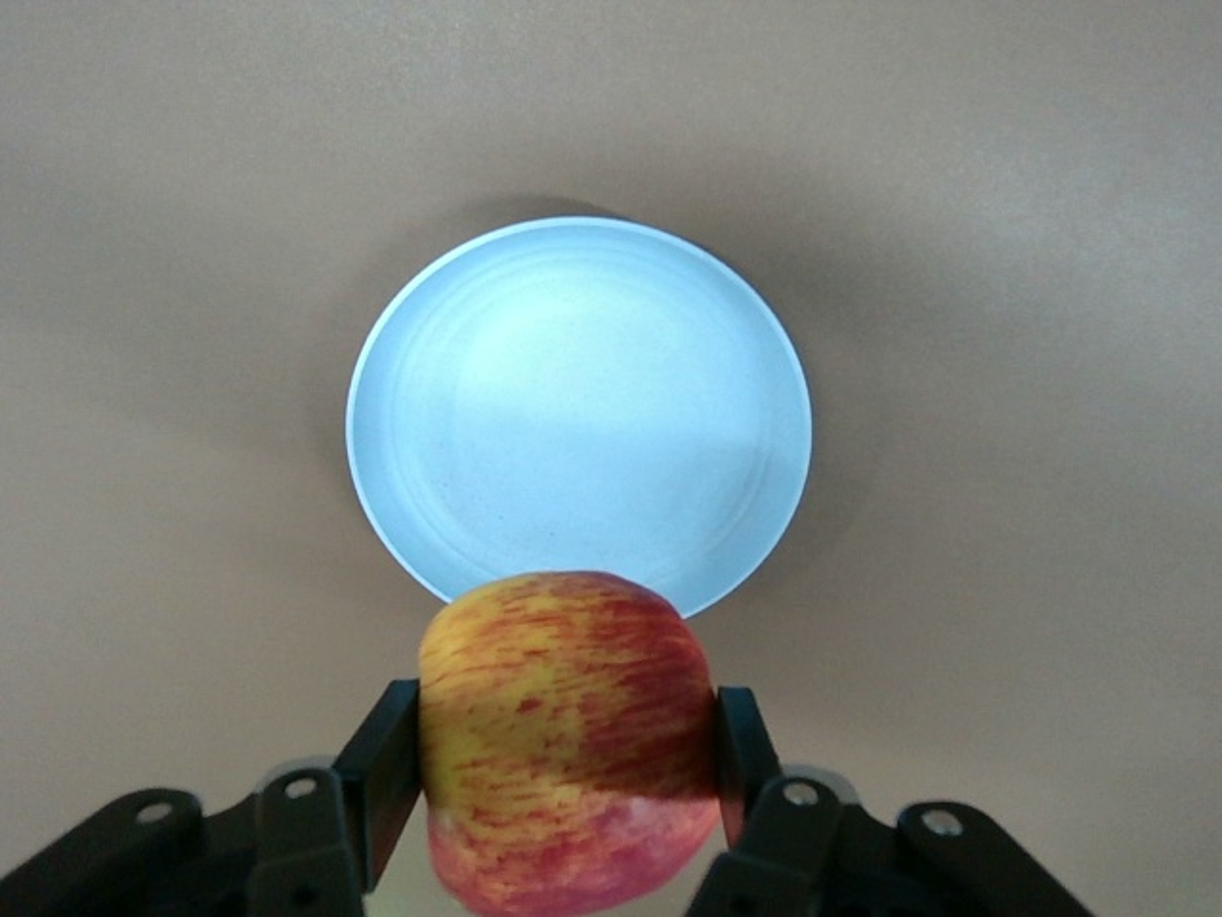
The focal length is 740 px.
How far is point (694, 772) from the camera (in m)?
0.139
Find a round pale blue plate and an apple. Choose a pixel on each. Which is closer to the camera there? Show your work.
Round pale blue plate: at (579, 396), depth ≈ 33.1 cm
Apple: at (569, 768), depth ≈ 13.0 cm
Comparison: 13.0 < 33.1
Closer: apple
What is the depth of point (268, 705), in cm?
41.1
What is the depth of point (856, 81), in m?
0.281
